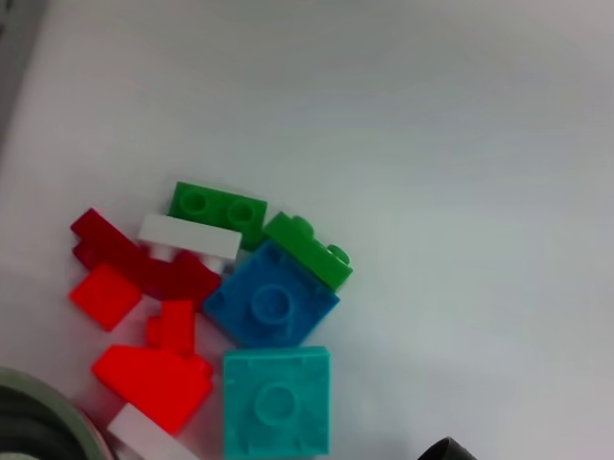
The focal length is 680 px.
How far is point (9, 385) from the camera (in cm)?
16.3
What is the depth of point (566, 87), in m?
0.27
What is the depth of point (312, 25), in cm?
26.4
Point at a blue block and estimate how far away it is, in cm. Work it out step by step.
Pixel: (276, 389)
Opposite edges: (276, 349), (277, 457)
Size in the image = √((277 − 276)² + (457 − 349)²) = 108 px
True size ≈ 3.2 cm
Depth = focal length × true size ÷ size in the image = 680 × 3.2 ÷ 108 = 20.1 cm
